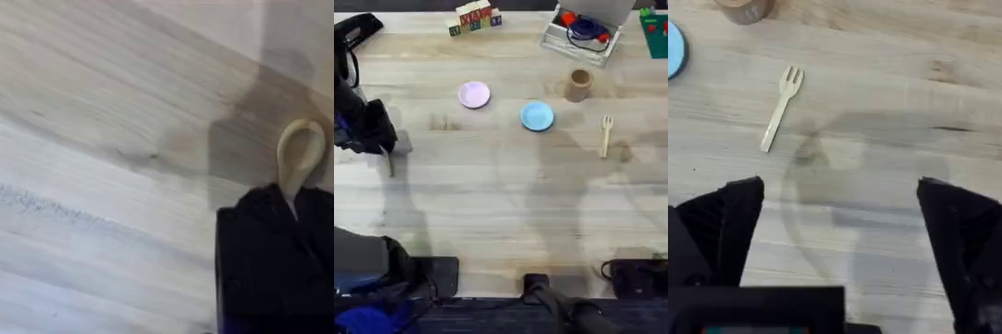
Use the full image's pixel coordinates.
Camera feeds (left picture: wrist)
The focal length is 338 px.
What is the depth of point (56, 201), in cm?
22.0
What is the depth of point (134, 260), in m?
0.251
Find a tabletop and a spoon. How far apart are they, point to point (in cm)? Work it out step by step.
Tabletop: pixel (56, 139), depth ≈ 19.4 cm
Spoon: pixel (300, 155), depth ≈ 19.2 cm
Offset in the image plane ≈ 13.9 cm
Depth offset = 19.4 - 19.2 = 0.2 cm
Distance = sqrt(offset in the image plane^2 + depth offset^2) = sqrt(13.9^2 + 0.2^2) = 13.9 cm
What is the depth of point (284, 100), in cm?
17.6
